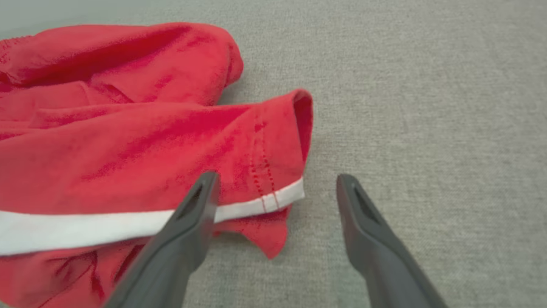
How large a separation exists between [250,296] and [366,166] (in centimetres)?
8.2

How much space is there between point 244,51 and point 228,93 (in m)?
0.05

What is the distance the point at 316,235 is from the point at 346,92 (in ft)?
0.31

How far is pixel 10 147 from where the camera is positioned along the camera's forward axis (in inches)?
5.57

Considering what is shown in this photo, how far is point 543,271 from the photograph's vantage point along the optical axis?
0.357ft

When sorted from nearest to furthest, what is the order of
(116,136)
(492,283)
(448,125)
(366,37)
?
(492,283)
(116,136)
(448,125)
(366,37)

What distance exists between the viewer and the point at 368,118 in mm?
167

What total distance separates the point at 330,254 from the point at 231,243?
46mm

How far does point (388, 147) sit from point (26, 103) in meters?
0.23

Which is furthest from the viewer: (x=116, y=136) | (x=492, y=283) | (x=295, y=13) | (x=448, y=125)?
(x=295, y=13)

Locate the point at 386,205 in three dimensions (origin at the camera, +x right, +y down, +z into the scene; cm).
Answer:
(5.2, 2.4, 13.5)

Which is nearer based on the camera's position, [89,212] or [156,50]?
[89,212]

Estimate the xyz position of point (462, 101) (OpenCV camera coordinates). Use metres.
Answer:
(0.107, -0.030, 0.164)

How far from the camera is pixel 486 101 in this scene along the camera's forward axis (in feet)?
0.53

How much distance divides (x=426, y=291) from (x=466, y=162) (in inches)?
4.03

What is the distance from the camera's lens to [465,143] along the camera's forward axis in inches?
5.81

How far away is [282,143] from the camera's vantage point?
11.7 centimetres

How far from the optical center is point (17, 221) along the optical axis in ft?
0.44

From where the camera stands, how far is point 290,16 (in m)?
0.25

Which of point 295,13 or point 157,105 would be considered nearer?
point 157,105

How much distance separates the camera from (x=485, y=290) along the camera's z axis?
0.11 meters

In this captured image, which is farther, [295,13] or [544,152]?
[295,13]

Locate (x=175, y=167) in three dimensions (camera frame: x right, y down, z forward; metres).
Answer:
(-0.042, 0.006, 0.128)
